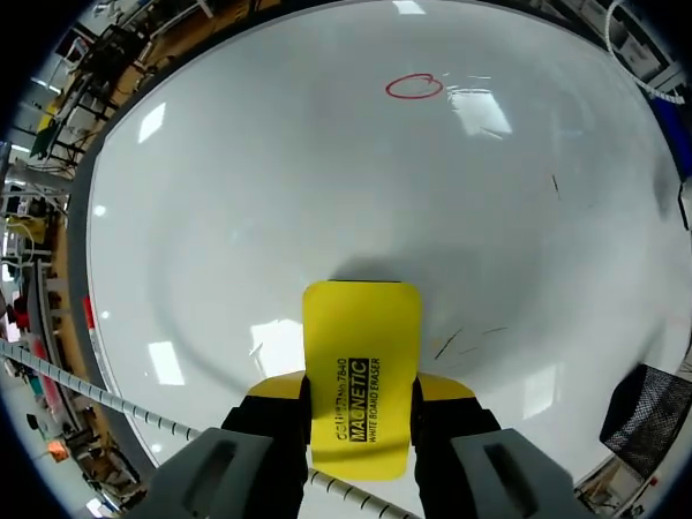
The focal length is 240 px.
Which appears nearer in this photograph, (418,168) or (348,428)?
(348,428)

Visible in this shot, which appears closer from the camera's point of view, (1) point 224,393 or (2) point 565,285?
(2) point 565,285

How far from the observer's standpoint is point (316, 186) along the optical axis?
12.9 cm

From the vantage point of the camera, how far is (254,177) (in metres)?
0.13

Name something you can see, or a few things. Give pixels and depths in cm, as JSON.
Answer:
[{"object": "red circle", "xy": [415, 85], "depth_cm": 12.5}, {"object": "eraser", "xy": [362, 356], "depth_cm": 8.7}]

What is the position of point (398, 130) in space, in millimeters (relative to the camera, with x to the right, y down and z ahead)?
(29, -75, 124)

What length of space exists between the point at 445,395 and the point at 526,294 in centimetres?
8.2

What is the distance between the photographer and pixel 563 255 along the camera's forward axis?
107 millimetres

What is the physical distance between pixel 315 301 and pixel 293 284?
4.0 centimetres

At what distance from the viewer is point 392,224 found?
12.2 cm

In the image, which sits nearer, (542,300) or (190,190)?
(542,300)

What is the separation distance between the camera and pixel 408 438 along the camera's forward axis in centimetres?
8.1

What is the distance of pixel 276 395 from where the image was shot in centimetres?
7.7

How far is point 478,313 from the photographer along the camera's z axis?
0.374 feet

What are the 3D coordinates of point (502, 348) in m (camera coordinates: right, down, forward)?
(0.089, 0.050, 0.111)

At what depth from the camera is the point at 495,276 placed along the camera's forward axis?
114 millimetres

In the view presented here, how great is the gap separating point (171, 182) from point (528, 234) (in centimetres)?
24.6

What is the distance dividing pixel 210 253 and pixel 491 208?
168 mm
